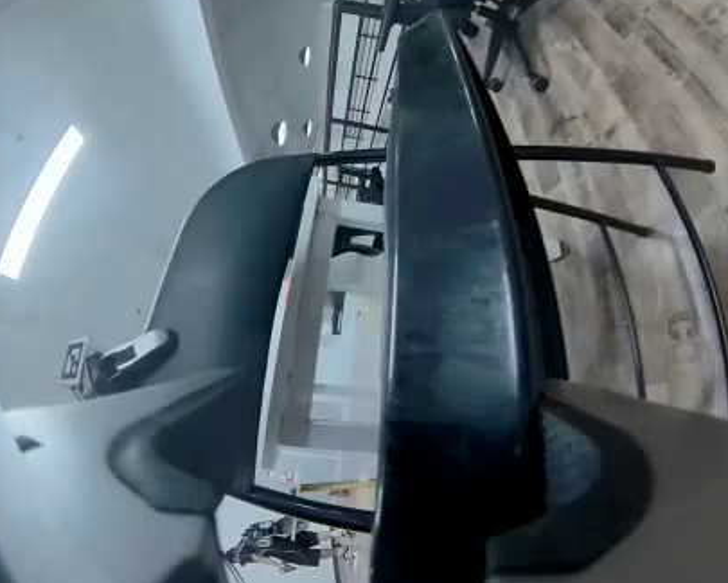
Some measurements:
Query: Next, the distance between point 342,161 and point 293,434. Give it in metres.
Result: 0.484 m
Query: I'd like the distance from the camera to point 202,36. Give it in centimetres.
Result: 167.3 cm
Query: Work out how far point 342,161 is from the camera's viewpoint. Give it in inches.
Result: 13.0 in
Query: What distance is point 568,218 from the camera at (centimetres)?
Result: 70.9 cm
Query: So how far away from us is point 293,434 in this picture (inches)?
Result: 19.3 in
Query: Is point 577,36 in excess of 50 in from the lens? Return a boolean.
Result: false
